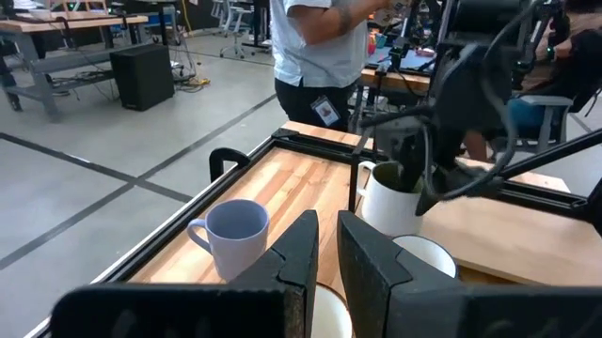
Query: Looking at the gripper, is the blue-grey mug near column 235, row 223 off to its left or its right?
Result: Left.
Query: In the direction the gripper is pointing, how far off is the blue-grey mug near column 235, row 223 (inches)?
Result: Around 12.3 inches.
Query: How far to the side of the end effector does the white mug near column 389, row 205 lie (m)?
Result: 0.118 meters to the right.
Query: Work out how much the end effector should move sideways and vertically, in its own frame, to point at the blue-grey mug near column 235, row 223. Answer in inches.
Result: 4.5 inches to the left, 7.0 inches down.
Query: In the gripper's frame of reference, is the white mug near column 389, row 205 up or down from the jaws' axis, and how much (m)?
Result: 0.146 meters down.
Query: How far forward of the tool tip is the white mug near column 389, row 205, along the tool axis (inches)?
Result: Around 12.3 inches.
